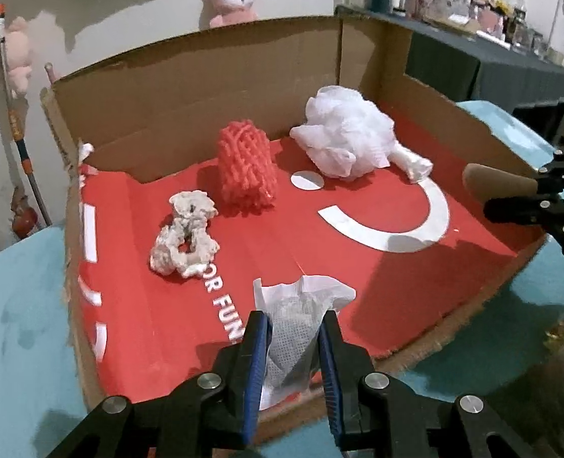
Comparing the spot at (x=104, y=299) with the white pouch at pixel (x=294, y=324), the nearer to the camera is the white pouch at pixel (x=294, y=324).
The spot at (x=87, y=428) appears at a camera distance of 4.9 cm.
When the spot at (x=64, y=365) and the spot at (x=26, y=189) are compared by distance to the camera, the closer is the spot at (x=64, y=365).
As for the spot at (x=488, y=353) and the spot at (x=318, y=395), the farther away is the spot at (x=488, y=353).
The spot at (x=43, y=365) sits 17.3 cm from the camera.
